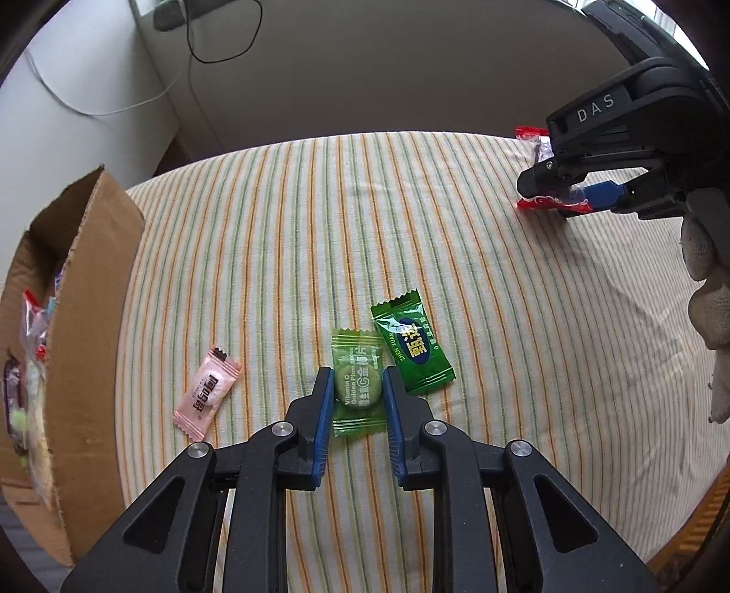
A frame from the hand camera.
> What would the green snack bag at pixel [422, 363] measure tip to tip (inches)? A rough figure will do. Leave out the unit.
2
> Quick one: is the green snack bag at pixel [422, 363] under 2 in wide? (yes/no)
yes
> Range to the green snack bag at pixel [422, 363] (inches)? A rough figure will do. Leave out the unit.
5
